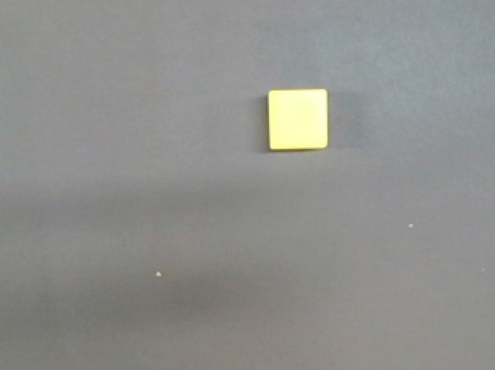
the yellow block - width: 5.1 cm.
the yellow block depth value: 50.5 cm.
